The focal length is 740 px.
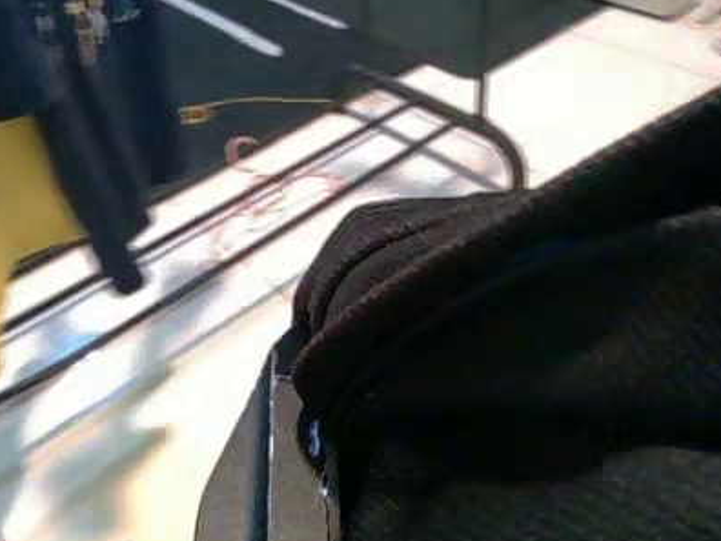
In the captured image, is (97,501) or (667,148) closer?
(667,148)

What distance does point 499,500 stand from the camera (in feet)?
0.223

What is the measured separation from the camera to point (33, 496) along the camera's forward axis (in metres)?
0.934

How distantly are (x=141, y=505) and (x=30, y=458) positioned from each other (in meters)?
0.177

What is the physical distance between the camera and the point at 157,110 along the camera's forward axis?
0.869m

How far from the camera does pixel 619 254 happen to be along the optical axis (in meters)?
0.065

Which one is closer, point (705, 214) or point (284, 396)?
point (705, 214)

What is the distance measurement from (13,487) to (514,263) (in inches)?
40.46

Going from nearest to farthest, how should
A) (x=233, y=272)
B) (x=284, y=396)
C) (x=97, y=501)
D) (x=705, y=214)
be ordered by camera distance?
(x=705, y=214)
(x=284, y=396)
(x=97, y=501)
(x=233, y=272)

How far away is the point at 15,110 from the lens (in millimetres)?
579

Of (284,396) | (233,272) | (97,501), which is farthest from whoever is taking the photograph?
(233,272)

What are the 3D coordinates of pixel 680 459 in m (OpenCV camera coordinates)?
(0.026, 0.015, 0.064)

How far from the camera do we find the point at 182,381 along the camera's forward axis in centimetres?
105.8

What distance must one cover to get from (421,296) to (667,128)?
2.6 centimetres

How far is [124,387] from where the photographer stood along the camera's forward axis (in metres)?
1.051

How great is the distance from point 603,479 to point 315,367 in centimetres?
2.9

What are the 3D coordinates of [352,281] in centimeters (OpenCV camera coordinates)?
(-0.1, 0.1, 9.0)

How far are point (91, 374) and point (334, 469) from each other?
1.072m

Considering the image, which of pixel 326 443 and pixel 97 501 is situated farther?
pixel 97 501

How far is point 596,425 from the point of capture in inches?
2.63

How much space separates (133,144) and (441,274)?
0.833 metres

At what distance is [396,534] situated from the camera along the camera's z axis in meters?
0.070

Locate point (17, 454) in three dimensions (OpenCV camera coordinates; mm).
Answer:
(-460, 247, 975)
